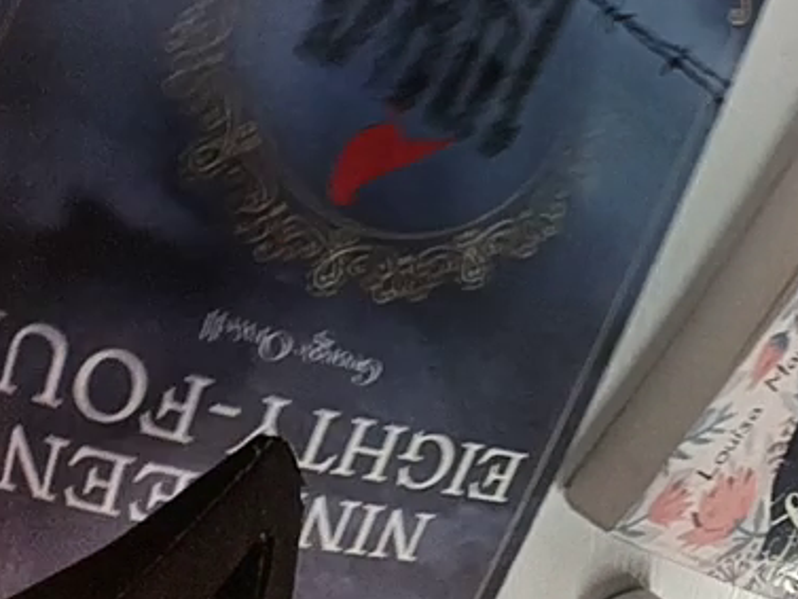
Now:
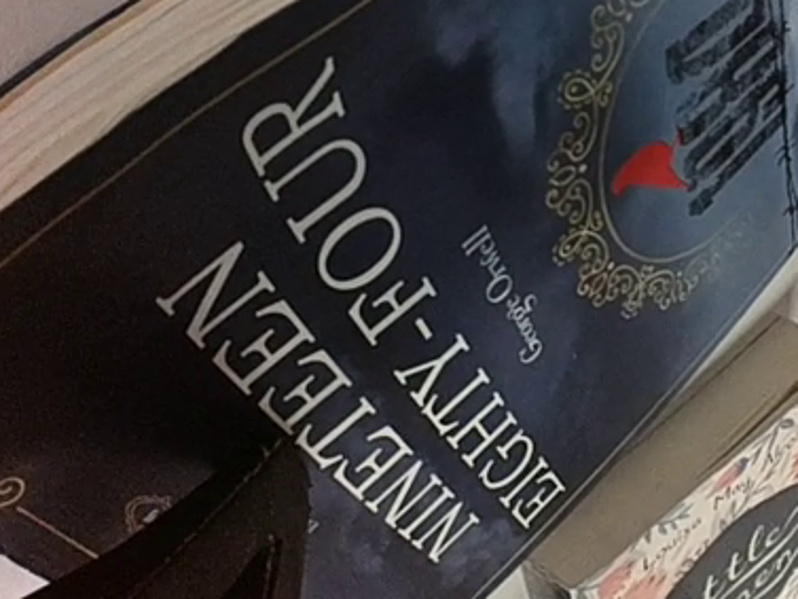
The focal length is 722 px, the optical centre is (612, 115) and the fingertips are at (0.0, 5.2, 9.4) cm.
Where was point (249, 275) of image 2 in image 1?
[41, 442]
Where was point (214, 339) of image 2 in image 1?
[57, 491]
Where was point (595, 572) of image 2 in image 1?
[630, 509]
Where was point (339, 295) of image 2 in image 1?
[123, 423]
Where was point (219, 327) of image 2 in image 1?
[52, 482]
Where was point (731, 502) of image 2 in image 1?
[797, 375]
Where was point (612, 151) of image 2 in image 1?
[307, 173]
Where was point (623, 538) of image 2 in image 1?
[650, 467]
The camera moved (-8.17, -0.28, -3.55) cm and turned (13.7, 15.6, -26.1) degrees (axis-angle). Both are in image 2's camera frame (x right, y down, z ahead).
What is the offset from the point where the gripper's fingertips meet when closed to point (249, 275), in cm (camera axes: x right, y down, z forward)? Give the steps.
Match in image 1: (41, 442)
Lens distortion: too large to triangulate
Depth ≈ 7.8 cm
Right of the camera ≈ -4.4 cm
Down from the camera ≈ 1.9 cm
From the fingertips = (right, down, depth) − fingertips = (-4.4, 1.9, 7.8) − (0.0, 5.2, 9.4) = (-4.4, -3.3, -1.6) cm
Would closing now pinch that exact spot? no
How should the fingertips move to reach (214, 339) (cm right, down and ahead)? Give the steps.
Match in image 1: (57, 491)
Lens distortion: too large to triangulate
Depth ≈ 7.7 cm
Right of the camera ≈ -4.9 cm
Down from the camera ≈ 2.8 cm
From the fingertips = (right, down, depth) − fingertips = (-4.9, 2.8, 7.7) − (0.0, 5.2, 9.4) = (-4.9, -2.4, -1.7) cm
Would closing now pinch that exact spot? no
